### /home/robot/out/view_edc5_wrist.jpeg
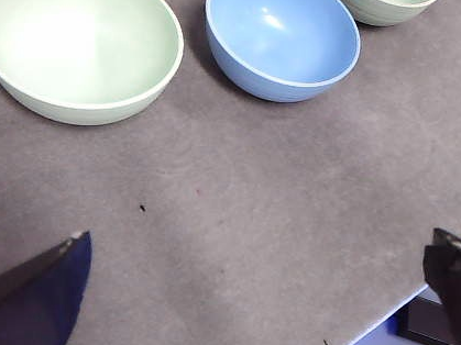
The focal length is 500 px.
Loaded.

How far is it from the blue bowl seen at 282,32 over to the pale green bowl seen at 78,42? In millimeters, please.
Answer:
184 millimeters
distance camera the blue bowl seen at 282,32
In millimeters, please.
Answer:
468 millimeters
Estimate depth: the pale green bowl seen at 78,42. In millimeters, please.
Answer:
407 millimeters
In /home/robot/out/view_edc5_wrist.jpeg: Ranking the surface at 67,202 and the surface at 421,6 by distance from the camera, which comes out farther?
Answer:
the surface at 421,6
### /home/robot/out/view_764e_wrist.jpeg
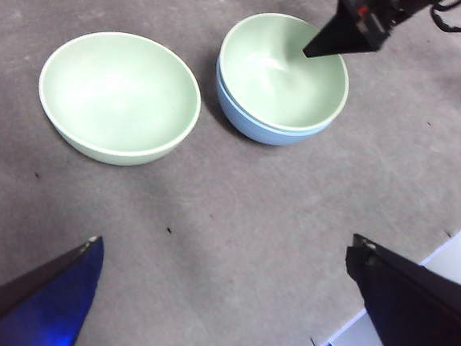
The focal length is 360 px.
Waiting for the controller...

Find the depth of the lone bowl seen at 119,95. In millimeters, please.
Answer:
376 millimeters
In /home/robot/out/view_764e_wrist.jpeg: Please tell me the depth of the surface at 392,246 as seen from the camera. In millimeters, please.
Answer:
396 millimeters
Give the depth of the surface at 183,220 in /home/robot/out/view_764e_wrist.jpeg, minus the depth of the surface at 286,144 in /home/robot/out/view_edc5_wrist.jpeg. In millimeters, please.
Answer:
-81 millimeters
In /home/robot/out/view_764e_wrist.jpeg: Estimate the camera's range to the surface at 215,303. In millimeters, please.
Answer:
314 millimeters
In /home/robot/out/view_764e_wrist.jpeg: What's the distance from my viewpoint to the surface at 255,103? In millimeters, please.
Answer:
430 millimeters
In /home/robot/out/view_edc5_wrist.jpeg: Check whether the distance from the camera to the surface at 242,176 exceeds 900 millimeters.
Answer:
no
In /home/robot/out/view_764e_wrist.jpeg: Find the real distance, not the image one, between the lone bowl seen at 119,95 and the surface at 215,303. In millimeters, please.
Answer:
226 millimeters
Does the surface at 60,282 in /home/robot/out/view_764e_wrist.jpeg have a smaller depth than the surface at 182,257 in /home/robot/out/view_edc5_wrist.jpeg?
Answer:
yes
